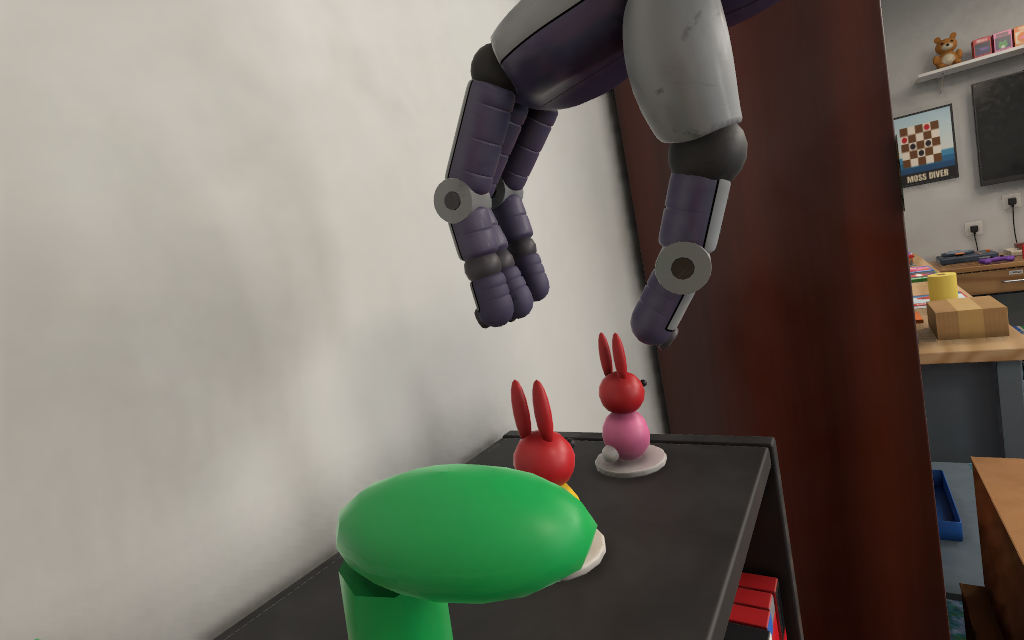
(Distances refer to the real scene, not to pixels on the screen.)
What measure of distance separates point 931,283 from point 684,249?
1843 millimetres

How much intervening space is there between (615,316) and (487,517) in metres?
0.586

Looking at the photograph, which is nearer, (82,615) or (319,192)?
(82,615)

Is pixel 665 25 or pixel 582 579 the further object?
pixel 582 579

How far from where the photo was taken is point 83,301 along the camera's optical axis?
20.0cm

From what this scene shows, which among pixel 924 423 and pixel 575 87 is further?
pixel 924 423

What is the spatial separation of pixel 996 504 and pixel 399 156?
1.171 meters

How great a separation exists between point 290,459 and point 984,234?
423.9cm

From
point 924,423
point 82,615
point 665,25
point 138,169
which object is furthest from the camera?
point 924,423

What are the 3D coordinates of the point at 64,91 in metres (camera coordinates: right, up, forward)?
(-0.177, 0.090, 0.202)

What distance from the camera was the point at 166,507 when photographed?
216 mm

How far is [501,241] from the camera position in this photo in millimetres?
225

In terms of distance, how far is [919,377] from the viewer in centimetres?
56.1

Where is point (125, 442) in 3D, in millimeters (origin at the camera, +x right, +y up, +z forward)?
(-156, -50, 207)

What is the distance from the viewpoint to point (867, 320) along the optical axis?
0.577 metres

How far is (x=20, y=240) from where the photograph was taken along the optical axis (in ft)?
0.612

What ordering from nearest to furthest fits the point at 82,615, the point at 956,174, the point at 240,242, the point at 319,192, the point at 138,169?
the point at 82,615
the point at 138,169
the point at 240,242
the point at 319,192
the point at 956,174

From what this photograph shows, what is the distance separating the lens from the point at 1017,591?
0.819m

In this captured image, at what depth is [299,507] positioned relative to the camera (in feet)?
0.871

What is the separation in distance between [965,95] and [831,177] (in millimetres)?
3665

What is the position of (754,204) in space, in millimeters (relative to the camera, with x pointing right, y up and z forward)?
(292, 139, 615)

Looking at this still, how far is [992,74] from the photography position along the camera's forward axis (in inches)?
118.30

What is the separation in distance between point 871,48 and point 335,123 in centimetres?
55.1
